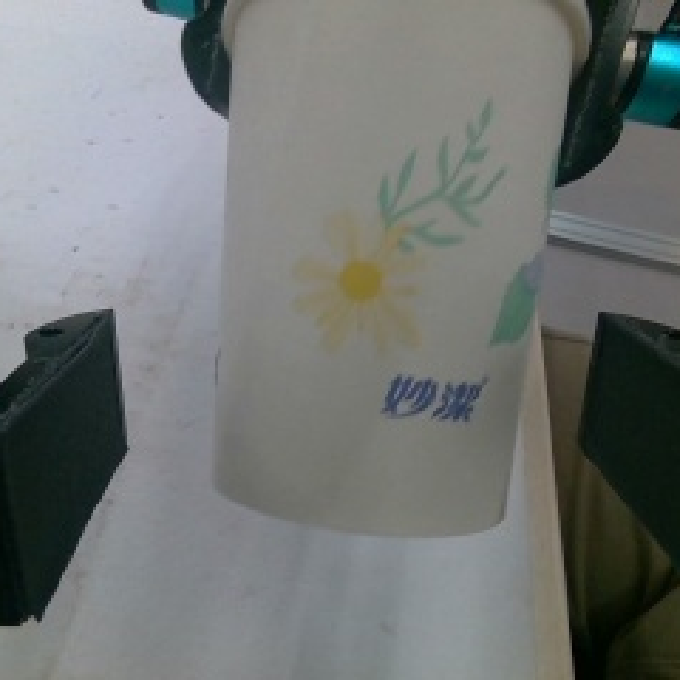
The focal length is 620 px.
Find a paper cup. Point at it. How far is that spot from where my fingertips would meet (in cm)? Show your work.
Where the fingertips would meet: at (350, 380), depth: about 11.4 cm
Paper cup: at (400, 94), depth: about 8.8 cm
Forward = object depth - fingertip depth = 8.8 - 11.4 = -2.6 cm
Right of the fingertips: about 0.5 cm
Down from the fingertips: about -4.3 cm
Straight-line distance = sqrt(forward^2 + right^2 + down^2) = sqrt((-2.6)^2 + 0.5^2 + (-4.3)^2) = 5.0 cm
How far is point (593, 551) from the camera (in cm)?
32.3
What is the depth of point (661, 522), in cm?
8.4
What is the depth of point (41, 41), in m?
0.389
